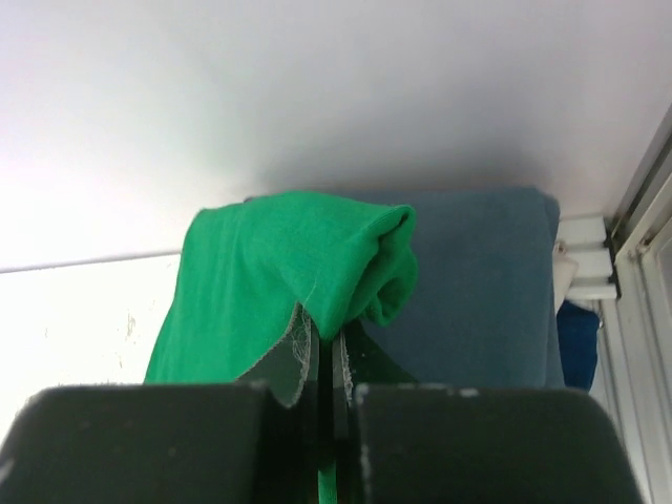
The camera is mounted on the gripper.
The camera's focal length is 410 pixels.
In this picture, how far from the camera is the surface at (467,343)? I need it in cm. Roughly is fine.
22 cm from the camera.
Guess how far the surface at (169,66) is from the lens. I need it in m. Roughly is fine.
The depth is 0.21 m.
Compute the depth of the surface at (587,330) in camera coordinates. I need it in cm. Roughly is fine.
Its depth is about 28 cm.
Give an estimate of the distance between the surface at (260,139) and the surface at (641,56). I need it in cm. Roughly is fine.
Close to 20 cm.
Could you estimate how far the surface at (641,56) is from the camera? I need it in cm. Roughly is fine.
Somewhere near 19 cm.
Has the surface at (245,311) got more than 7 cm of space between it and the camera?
Yes
